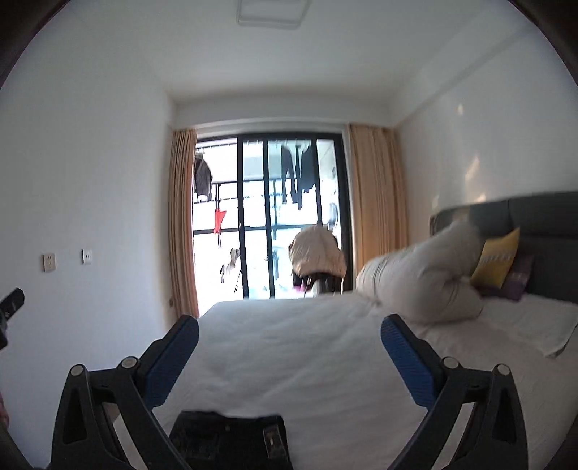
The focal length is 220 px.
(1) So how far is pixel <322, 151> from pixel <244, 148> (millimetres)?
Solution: 1161 mm
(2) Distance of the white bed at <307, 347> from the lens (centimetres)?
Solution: 84 cm
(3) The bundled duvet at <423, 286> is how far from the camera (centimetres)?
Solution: 94 cm
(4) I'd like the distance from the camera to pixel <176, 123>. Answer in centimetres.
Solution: 224 cm
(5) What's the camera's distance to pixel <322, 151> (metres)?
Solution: 3.11 m
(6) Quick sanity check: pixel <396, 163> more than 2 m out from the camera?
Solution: Yes
